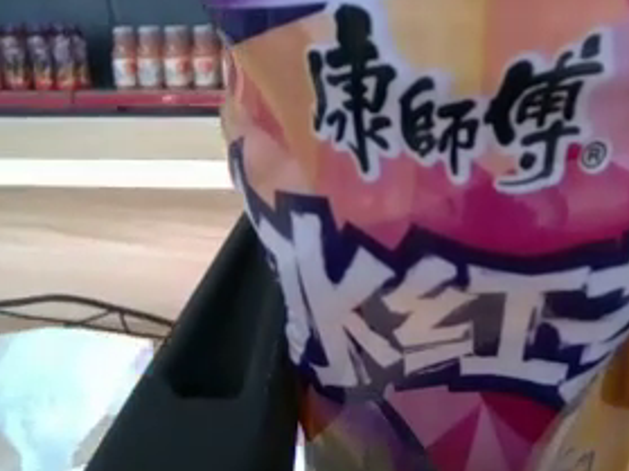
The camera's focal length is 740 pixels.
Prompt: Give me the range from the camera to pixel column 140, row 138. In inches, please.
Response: about 21.9 in

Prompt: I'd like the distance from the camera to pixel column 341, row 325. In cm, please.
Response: about 8.1 cm

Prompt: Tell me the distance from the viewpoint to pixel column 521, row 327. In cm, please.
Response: about 7.5 cm

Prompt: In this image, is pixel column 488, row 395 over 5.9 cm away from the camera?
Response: yes

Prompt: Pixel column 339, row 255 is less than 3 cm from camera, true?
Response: no

